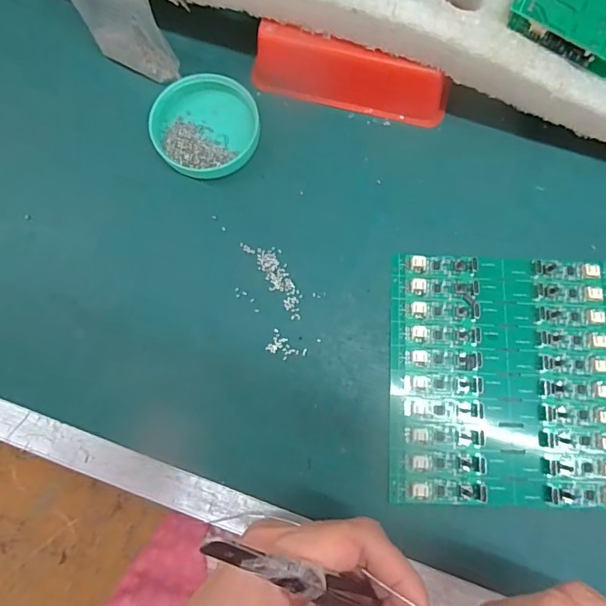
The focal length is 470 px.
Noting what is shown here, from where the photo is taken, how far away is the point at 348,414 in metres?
0.26

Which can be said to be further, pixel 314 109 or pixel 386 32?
pixel 314 109

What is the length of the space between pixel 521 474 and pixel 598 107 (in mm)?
205

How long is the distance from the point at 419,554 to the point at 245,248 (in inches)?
7.64

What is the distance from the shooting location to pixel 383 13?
0.769 ft

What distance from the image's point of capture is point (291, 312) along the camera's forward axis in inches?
10.88

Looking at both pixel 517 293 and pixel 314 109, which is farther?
pixel 314 109

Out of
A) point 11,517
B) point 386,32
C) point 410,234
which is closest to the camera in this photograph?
point 386,32

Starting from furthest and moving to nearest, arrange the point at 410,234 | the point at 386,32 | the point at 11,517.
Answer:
the point at 11,517 > the point at 410,234 > the point at 386,32

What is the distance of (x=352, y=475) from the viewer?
0.842 feet

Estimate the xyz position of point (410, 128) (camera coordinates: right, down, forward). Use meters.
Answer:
(0.070, -0.113, 0.296)

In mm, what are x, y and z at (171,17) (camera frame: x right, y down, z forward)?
(-86, -188, 308)

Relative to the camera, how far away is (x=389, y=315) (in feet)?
0.90

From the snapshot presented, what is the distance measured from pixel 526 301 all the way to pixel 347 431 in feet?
0.43

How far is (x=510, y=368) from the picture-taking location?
262 millimetres

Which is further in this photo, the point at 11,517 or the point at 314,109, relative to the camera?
the point at 11,517

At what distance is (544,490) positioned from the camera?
24.8 centimetres

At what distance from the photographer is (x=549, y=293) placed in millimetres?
269

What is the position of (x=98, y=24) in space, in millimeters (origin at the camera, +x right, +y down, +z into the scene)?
(-124, -170, 289)

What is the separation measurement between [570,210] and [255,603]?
0.895ft

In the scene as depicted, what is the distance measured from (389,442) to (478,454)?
4.8 centimetres

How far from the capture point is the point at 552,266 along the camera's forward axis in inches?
10.63

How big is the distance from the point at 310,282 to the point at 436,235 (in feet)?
0.27
